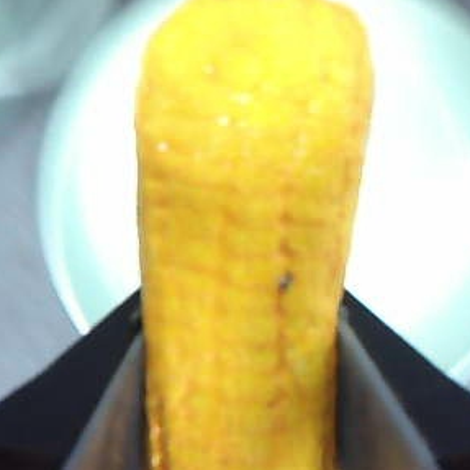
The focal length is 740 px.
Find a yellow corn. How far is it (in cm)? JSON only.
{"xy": [254, 95], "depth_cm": 9.2}
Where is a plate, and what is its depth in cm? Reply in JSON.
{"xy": [451, 197], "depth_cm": 31.5}
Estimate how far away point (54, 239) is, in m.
0.293
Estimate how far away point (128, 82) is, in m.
0.298
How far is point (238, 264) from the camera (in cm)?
9.5
